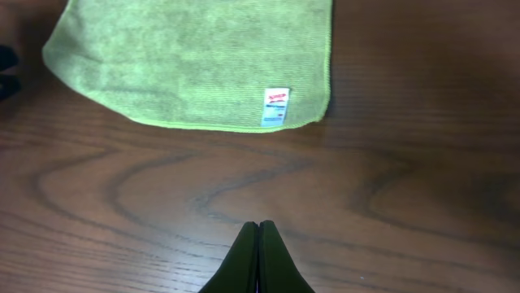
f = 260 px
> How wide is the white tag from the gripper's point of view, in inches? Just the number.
0.8
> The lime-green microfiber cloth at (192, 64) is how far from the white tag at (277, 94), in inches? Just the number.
3.7
